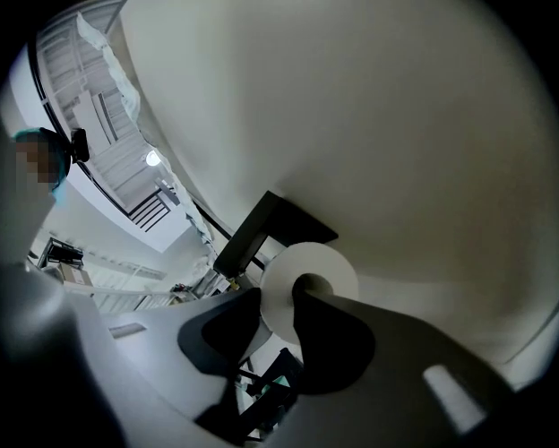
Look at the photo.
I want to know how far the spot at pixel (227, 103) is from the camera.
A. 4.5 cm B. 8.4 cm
B.
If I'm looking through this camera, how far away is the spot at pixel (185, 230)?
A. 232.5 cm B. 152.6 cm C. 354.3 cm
A.
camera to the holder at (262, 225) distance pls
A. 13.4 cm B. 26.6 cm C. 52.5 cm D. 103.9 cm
A.
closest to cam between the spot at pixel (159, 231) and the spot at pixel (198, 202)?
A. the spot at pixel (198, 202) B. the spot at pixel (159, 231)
A.
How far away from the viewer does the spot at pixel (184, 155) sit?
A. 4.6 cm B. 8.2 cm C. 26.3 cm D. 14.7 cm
C.
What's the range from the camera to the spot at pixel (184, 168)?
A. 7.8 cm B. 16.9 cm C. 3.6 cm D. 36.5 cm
D.
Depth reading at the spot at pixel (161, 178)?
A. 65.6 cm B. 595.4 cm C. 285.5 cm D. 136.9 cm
C.
